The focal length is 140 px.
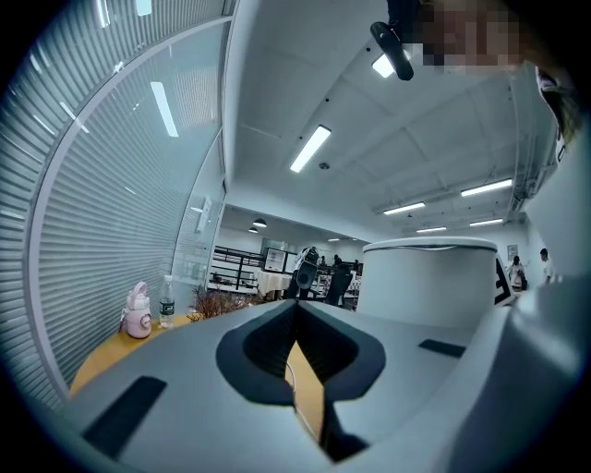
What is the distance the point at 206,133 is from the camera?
3.161ft

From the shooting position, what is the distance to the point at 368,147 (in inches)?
103.77

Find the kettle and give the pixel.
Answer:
(429, 282)

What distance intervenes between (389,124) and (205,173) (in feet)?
10.432

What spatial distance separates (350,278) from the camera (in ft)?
6.915

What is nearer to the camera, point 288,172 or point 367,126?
point 367,126

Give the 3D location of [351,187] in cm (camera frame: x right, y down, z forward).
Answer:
(183.0, -150.0, 424.8)

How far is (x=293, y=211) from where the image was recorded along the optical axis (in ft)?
12.966

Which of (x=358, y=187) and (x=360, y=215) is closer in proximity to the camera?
(x=358, y=187)

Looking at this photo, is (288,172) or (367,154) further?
(288,172)

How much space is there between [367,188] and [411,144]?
2017mm

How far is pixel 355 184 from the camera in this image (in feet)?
13.305

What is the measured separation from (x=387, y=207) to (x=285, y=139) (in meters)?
4.487

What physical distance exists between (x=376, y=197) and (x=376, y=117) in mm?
2977

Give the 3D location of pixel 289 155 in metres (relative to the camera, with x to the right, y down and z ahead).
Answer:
(-0.149, -1.948, 3.239)

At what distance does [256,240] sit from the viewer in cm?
522.5

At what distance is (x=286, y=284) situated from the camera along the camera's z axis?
2.536m

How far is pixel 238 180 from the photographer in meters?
3.344
